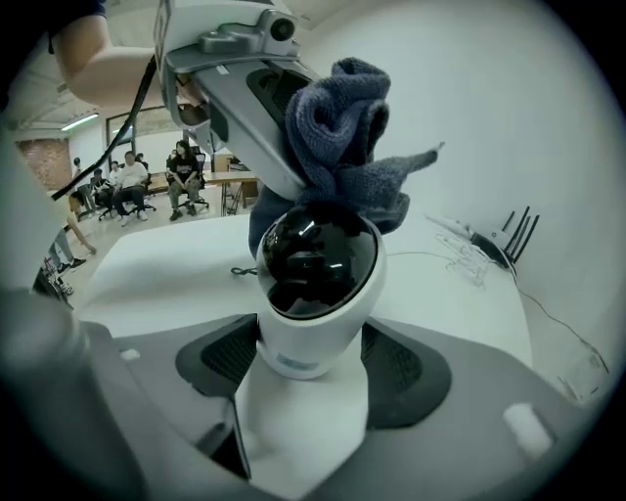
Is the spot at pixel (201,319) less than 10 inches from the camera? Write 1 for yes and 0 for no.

1

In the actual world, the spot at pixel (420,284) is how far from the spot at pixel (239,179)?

Somewhere around 54.3 inches.

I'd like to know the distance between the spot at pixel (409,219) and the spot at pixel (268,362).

roughly 24.1 inches

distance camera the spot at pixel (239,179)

Approximately 44.9 inches.

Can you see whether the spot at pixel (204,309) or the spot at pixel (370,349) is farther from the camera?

It would be the spot at pixel (204,309).

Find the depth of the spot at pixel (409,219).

19.7 inches or so.

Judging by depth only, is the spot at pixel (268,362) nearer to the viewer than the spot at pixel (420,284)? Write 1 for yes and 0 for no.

1

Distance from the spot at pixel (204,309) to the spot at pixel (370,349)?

Straight line: 6.3 inches.

